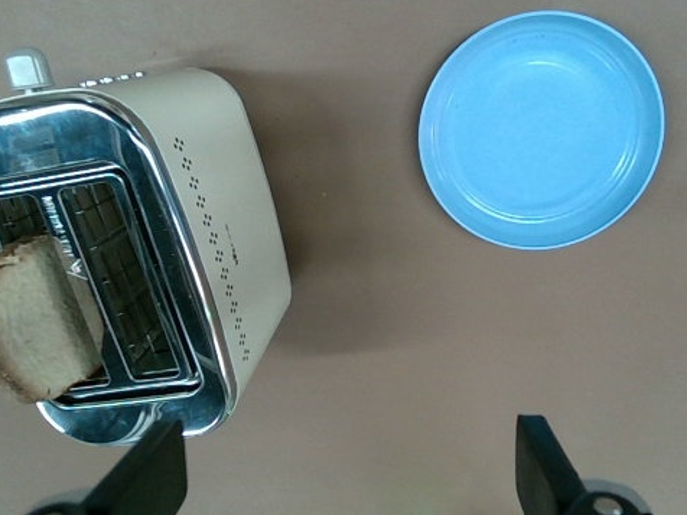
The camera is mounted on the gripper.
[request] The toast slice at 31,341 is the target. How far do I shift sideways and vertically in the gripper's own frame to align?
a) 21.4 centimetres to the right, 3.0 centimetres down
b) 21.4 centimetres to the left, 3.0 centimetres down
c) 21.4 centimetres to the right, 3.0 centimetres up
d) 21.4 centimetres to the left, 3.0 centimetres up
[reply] b
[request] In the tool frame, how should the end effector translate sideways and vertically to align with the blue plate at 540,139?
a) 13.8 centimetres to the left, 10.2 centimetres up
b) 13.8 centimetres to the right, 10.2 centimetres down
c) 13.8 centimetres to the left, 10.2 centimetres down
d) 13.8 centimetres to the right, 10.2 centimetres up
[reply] d
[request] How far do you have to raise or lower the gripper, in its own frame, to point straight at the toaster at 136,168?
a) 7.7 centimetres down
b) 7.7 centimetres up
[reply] b
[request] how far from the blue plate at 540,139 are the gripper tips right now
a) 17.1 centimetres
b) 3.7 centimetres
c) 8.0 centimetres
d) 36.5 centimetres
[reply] d
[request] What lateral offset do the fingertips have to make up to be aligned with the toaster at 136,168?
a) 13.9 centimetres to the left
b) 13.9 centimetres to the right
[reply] a
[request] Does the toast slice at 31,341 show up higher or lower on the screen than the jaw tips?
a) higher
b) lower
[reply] a
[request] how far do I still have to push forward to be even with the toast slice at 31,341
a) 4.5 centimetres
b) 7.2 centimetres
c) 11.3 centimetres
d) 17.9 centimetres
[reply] d
